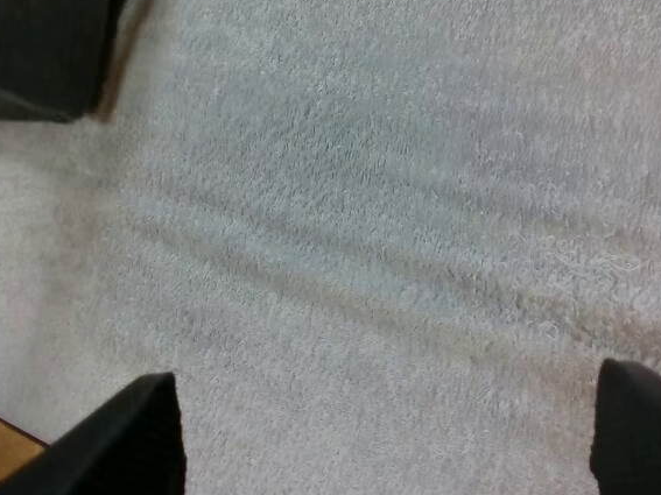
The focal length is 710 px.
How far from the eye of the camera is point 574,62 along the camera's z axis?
0.334 meters

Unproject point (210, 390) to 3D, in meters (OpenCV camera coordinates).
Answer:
(-0.067, 0.081, 0.401)

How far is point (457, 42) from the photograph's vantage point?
1.207 ft

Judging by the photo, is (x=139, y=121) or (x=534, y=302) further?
(x=139, y=121)

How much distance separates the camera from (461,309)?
1.105 ft

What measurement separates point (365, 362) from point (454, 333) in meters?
0.049

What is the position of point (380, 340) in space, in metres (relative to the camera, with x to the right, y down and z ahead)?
(0.025, 0.047, 0.355)

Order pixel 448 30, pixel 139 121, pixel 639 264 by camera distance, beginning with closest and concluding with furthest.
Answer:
pixel 639 264
pixel 448 30
pixel 139 121

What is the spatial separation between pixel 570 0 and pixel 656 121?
0.076 metres

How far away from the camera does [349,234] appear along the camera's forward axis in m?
0.376

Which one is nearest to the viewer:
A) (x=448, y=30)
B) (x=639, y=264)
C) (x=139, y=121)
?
(x=639, y=264)

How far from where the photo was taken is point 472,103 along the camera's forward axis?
0.356 m

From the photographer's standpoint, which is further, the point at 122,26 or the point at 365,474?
the point at 122,26

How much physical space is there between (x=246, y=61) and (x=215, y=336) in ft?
0.555

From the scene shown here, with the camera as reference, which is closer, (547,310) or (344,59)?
(547,310)

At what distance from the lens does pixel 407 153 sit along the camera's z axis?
0.369m

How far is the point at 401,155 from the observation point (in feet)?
1.216

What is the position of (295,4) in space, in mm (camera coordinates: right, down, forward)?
(-21, -146, 430)

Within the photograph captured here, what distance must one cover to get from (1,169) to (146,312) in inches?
7.57

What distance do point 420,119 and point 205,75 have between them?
0.158 m

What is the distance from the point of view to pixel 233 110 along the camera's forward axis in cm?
43.7

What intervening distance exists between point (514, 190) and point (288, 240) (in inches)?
5.04

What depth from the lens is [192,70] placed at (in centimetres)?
46.1
